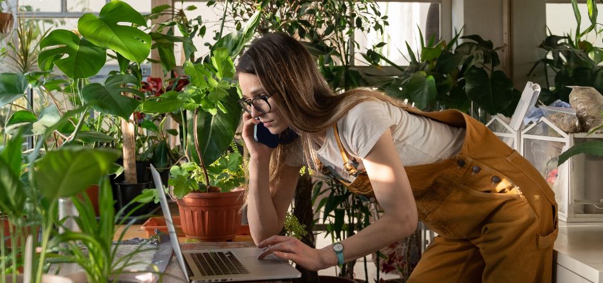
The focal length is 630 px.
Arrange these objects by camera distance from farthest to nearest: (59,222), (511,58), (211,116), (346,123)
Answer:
(511,58) > (211,116) > (346,123) > (59,222)

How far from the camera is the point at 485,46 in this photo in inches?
116

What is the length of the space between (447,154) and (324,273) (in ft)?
7.48

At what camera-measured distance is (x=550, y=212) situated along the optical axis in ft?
5.80

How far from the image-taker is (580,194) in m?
2.20

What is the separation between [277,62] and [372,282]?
2.47m

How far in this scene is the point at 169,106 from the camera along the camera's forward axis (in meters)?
1.97

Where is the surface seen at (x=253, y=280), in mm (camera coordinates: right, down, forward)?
(-105, 307, 1394)

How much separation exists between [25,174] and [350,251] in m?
0.94

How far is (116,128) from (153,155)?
0.20 m

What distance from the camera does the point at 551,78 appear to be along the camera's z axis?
308 centimetres

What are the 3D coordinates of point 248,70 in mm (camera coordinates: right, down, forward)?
(-140, -189, 1677)

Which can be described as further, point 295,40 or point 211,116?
point 211,116

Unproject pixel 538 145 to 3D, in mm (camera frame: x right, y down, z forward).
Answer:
(908, 14, 2414)

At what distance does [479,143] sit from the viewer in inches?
68.5

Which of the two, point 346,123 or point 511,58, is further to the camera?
point 511,58

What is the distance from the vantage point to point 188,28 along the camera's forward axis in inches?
106

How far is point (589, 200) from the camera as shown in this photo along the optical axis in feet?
7.24

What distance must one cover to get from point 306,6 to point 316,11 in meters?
0.10

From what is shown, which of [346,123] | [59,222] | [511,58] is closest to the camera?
[59,222]

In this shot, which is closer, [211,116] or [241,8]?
[211,116]

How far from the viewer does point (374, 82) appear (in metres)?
3.14

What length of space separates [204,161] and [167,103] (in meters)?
0.22
